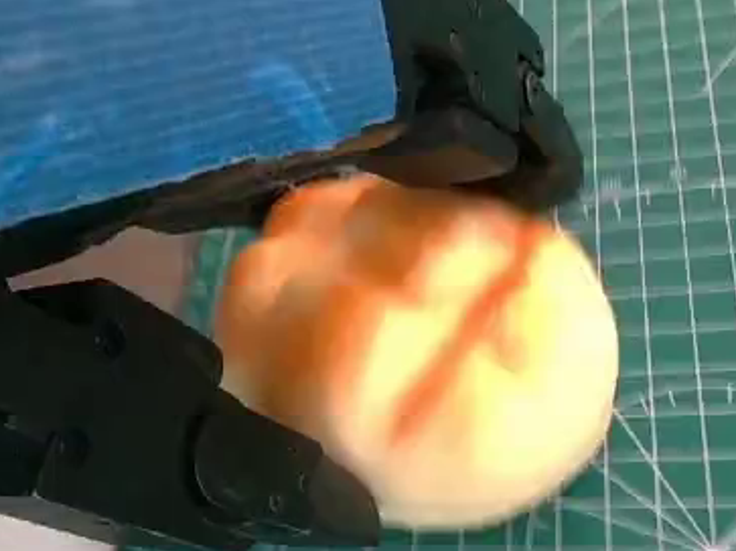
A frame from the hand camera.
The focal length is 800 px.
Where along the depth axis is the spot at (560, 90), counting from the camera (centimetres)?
22 centimetres.
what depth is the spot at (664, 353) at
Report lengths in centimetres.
16 centimetres.
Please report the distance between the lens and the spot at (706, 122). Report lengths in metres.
0.20 metres.
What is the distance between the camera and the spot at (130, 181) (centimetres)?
6 centimetres.
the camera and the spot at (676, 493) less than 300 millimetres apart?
Yes.
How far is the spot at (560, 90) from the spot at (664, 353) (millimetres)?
84 millimetres.
